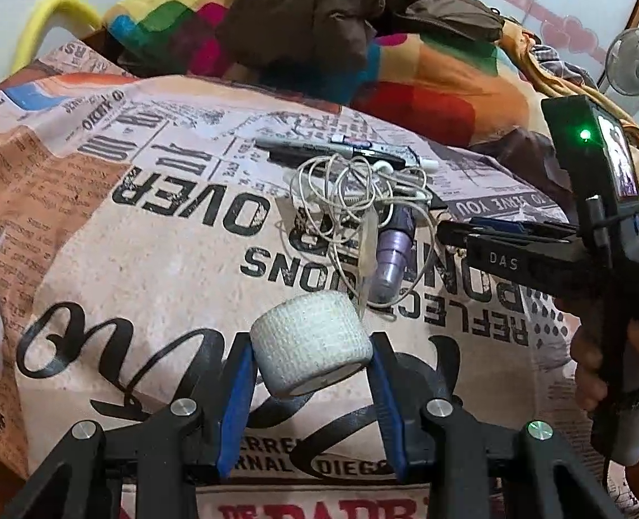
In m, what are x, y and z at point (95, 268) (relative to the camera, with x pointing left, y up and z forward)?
(0.139, -0.006, 0.181)

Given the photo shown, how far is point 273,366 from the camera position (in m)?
0.10

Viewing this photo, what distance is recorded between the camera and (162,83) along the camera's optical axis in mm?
342

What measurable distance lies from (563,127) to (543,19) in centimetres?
220.2

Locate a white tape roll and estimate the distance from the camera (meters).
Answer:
(312,350), 0.098 meters

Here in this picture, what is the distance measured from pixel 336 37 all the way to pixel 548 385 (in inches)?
15.17

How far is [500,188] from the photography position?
0.34 meters

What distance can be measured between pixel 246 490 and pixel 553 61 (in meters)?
0.92

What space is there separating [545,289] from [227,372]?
0.15 meters

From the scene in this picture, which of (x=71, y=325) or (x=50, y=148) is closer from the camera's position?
(x=71, y=325)

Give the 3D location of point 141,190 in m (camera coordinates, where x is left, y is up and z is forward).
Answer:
(0.132, 0.051, 0.228)

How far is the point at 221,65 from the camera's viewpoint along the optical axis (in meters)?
0.46

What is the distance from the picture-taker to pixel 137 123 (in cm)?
28.3

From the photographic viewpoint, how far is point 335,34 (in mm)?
317

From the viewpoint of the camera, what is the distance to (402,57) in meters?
0.40

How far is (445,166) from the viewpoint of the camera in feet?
1.09

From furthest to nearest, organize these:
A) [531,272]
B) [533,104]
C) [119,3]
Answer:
1. [119,3]
2. [533,104]
3. [531,272]

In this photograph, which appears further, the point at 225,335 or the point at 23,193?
the point at 23,193
